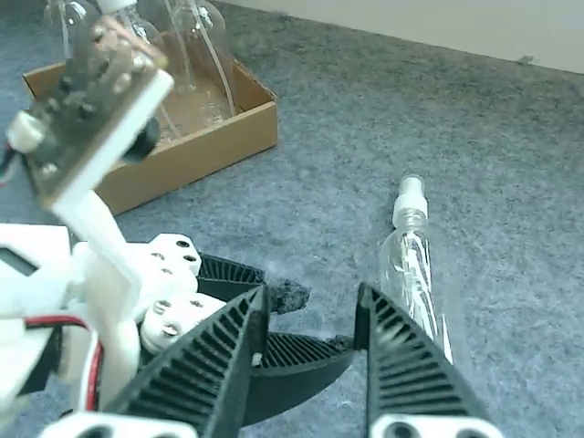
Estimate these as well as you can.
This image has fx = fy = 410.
camera-to-spot at pixel [495, 276] distance (centimeters): 25.7
the spot at pixel [495, 276] → the spot at pixel [432, 172] length (centimeters): 9.4
the spot at pixel [488, 71] observed depth (centimeters): 39.6
distance from the spot at pixel [192, 279] to the spot at pixel [488, 71] (centimeters): 37.2
depth offset the spot at pixel [432, 172] relative to the spot at pixel [138, 415] (centimeters): 23.4
distance between the spot at pixel [500, 231] and the spot at pixel [240, 80] (centimeters): 23.0
